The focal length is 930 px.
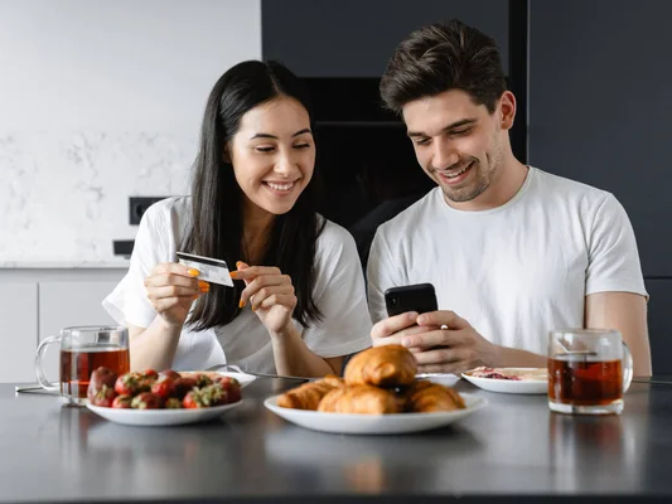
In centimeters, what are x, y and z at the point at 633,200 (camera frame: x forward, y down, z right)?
(287, -16, 92)

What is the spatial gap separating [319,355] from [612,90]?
4.65 feet

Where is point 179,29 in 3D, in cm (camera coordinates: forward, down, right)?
(371, -89, -62)

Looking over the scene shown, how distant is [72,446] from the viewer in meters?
1.02

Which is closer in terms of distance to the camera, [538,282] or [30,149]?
[538,282]

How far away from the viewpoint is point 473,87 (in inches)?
81.7

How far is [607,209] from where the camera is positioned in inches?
82.9

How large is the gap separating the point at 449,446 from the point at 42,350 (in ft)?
2.30

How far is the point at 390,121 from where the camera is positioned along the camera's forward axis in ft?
9.80

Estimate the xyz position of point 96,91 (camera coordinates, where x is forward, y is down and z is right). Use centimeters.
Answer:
(371, -64, -95)

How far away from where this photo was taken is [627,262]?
6.73 ft

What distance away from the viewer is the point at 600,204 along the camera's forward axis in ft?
6.95

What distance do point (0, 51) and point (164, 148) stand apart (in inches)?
29.5

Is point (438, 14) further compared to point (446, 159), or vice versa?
point (438, 14)

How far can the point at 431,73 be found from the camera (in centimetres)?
204

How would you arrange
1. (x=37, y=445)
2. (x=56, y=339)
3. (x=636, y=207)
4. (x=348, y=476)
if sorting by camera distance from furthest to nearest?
(x=636, y=207), (x=56, y=339), (x=37, y=445), (x=348, y=476)

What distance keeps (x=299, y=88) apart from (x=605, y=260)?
2.58 ft

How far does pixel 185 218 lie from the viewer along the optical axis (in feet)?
7.09

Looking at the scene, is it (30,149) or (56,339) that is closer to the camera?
(56,339)

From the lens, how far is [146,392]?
1159 mm

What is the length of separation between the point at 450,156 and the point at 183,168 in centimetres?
185

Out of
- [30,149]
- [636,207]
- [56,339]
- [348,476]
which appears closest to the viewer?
[348,476]

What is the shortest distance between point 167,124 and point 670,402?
2.78 metres
